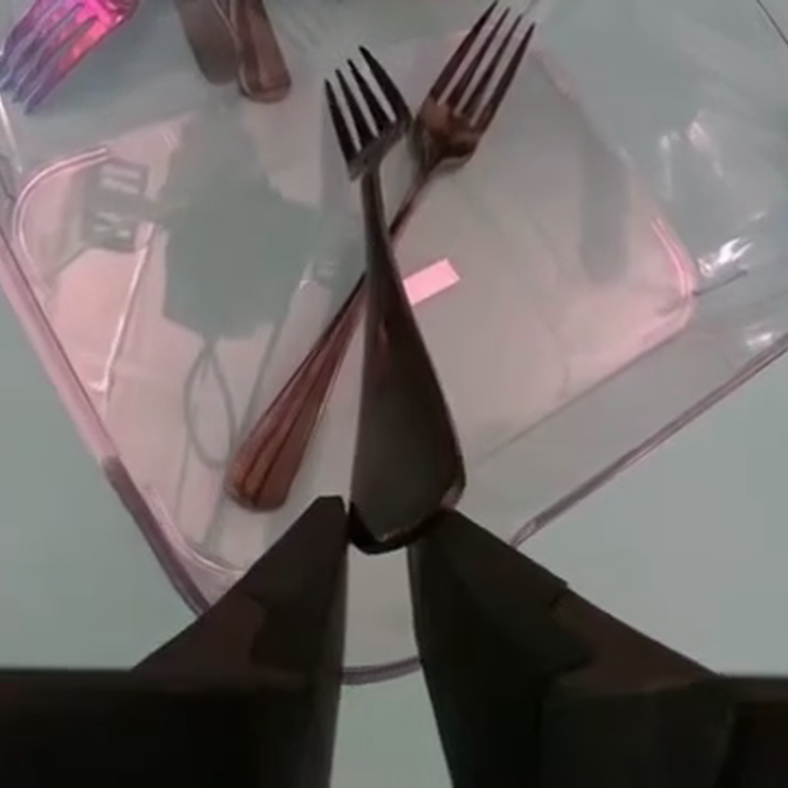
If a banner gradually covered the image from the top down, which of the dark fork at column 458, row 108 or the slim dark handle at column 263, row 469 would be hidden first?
The dark fork.
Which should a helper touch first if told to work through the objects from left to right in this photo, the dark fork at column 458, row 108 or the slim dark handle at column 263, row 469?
The slim dark handle.
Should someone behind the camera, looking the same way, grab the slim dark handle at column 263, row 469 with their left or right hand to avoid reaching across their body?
Left.
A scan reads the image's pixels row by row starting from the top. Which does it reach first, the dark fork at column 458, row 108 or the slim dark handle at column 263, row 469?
The dark fork.
